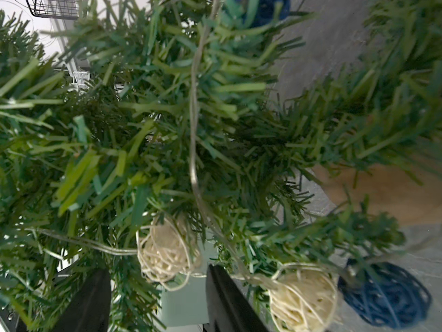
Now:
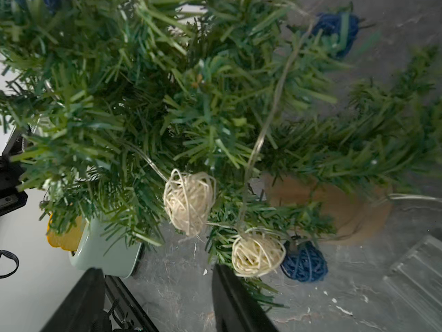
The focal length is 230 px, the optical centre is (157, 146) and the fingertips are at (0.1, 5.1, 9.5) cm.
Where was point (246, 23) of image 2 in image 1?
[137, 45]
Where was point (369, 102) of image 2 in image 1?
[388, 25]
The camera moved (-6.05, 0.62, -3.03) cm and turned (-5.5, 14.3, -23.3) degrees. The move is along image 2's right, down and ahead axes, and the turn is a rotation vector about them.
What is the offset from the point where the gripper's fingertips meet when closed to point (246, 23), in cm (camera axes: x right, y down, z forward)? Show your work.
In image 1: (137, 45)
Lens distortion: small
With the camera's turn undone = (137, 45) rotated by (5.5, -14.3, 23.3) degrees = (127, 2)
Disparity in x = 127 - 246 = -119 px
Pixels from centre = 127 - 157 = -30 px
Depth = (focal length × move right - pixels from centre × move ahead) / disparity = (230 × (-6.05) - (-30) × (-3.03)) / (-119) = (-1391.5 - 90.9) / (-119) = -1482.4 / (-119) = 12.5 cm
Right of the camera ≈ 4.8 cm
Down from the camera ≈ -6.2 cm
Offset = (right, down, depth) - fingertips = (4.8, -6.2, 12.5) - (0.1, 5.1, 9.5) = (4.7, -11.3, 3.0) cm
Between the fingers? no
